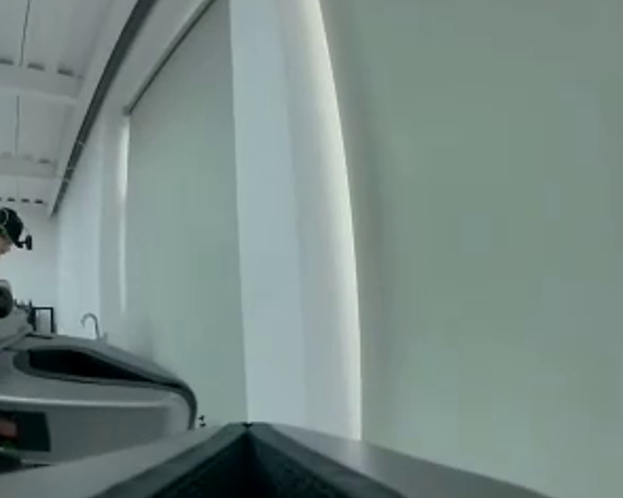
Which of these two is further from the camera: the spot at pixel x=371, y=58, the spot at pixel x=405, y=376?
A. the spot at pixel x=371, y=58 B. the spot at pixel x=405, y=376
A. the spot at pixel x=371, y=58
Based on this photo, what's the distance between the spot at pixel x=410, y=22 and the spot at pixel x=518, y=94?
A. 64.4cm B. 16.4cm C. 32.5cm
C. 32.5cm
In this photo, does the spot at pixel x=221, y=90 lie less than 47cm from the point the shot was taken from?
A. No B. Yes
A. No
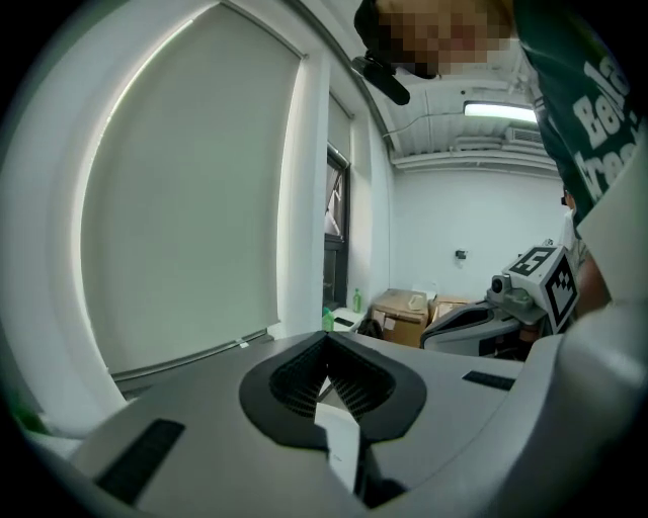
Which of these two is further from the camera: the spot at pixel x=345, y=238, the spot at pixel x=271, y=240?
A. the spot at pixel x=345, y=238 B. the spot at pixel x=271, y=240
A. the spot at pixel x=345, y=238
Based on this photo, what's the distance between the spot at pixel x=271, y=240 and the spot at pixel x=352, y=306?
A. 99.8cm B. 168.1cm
A. 99.8cm
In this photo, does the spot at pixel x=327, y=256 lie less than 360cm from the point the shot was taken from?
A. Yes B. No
A. Yes
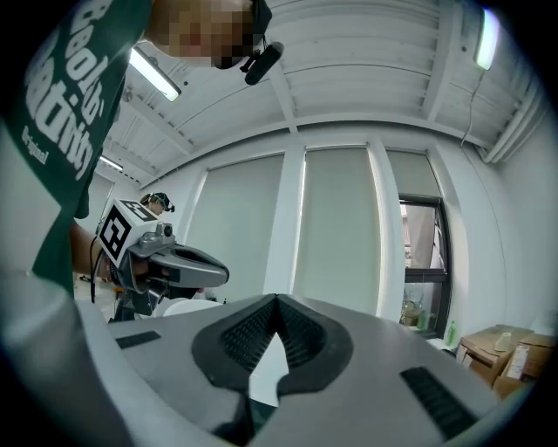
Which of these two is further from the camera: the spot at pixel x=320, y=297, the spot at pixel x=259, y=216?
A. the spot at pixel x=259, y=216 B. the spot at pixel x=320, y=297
A. the spot at pixel x=259, y=216
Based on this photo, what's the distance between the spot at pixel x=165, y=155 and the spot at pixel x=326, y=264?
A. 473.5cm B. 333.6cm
B. 333.6cm
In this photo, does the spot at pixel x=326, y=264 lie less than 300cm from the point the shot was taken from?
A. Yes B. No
A. Yes
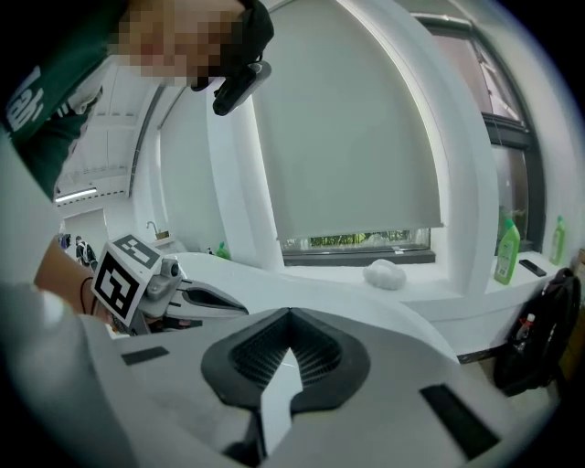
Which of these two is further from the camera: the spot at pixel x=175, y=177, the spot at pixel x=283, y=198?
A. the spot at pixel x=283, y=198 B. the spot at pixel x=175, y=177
B. the spot at pixel x=175, y=177
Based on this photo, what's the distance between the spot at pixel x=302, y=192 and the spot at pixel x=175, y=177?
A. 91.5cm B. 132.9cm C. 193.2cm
B. 132.9cm
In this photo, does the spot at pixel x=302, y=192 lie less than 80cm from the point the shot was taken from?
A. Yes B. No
A. Yes
